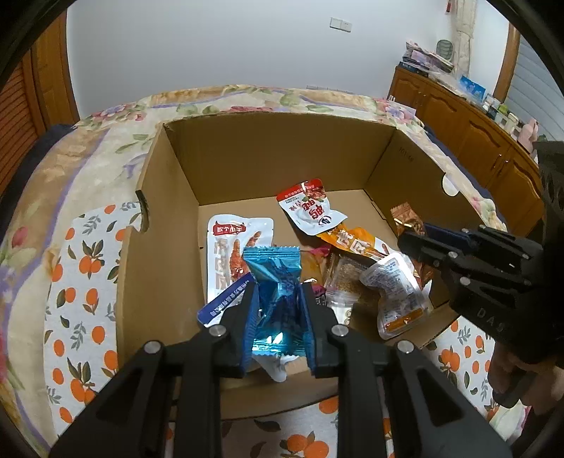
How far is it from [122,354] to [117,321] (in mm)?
16

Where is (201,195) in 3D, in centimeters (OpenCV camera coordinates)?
(-10.3, -5.0, 26.7)

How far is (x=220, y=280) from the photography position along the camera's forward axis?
20.3 centimetres

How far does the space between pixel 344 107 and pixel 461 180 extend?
0.503m

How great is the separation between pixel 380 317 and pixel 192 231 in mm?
218

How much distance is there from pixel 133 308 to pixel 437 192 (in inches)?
12.14

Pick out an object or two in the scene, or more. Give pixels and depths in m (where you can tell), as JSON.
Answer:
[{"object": "clear pouch", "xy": [395, 292]}, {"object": "shiny blue packet", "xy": [277, 278], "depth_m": 0.122}, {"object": "orange packet", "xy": [356, 243], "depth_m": 0.246}, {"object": "orange-print cloth", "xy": [81, 282]}, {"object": "wooden cabinet", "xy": [476, 127]}, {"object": "copper-orange packet", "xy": [405, 218], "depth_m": 0.152}]

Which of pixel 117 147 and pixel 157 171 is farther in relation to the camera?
pixel 117 147

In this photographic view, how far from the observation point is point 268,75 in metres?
1.255

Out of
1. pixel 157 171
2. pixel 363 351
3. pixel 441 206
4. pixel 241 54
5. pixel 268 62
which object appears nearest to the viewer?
pixel 363 351

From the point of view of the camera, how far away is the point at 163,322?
0.109 meters

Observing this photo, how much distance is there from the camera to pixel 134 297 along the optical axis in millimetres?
88

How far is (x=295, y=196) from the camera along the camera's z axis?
29.7 centimetres

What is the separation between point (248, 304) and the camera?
98 millimetres

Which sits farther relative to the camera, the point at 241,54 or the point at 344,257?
the point at 241,54

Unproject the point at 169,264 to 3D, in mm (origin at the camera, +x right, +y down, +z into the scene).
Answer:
(-83, 22, 146)

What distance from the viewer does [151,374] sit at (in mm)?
51

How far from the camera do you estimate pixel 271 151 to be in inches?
9.77
